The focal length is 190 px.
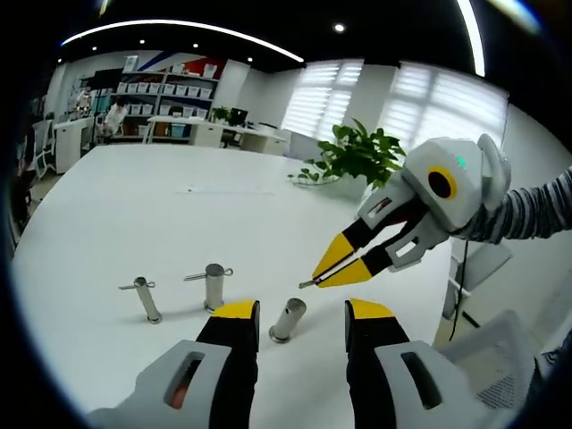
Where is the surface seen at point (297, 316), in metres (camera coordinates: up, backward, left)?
(-0.094, -0.165, 0.001)

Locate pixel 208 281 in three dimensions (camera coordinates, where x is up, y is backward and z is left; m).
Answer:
(-0.061, -0.165, 0.088)

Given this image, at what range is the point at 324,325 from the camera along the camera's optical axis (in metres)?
0.224

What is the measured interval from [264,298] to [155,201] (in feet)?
1.049

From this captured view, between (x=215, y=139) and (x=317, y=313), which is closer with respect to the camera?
(x=317, y=313)

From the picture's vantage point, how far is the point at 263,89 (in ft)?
15.407

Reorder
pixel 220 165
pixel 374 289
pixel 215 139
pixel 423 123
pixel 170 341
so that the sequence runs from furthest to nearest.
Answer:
pixel 215 139
pixel 423 123
pixel 220 165
pixel 374 289
pixel 170 341

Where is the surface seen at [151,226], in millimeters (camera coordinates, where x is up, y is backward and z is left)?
(-14, -263, 261)

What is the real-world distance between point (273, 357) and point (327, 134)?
3.463 m

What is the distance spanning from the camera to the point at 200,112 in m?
3.885

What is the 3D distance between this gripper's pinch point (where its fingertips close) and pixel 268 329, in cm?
11.5

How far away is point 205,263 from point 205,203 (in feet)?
0.645

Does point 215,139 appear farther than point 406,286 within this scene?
Yes

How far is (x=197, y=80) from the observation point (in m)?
3.398

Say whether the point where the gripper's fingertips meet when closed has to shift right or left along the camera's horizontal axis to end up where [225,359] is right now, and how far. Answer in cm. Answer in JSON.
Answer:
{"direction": "left", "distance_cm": 3.0}

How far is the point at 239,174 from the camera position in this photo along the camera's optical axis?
64.9 cm

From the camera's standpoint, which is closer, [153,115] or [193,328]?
[193,328]

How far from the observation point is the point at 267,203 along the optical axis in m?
0.511

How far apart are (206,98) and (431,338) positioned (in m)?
5.579

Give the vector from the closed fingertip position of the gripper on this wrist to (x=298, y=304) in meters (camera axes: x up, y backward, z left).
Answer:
(-0.023, -0.052, 0.003)

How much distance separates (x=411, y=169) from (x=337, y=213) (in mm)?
497

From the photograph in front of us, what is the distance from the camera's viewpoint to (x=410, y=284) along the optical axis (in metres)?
0.375

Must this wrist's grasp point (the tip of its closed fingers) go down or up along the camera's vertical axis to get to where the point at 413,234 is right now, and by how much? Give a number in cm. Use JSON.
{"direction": "up", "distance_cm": 4.4}

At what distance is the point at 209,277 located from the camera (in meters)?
0.162

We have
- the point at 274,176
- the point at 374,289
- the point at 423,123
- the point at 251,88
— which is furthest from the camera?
the point at 251,88

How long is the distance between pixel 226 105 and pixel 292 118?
81.97 inches

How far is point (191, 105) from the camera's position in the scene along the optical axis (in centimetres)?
366.1
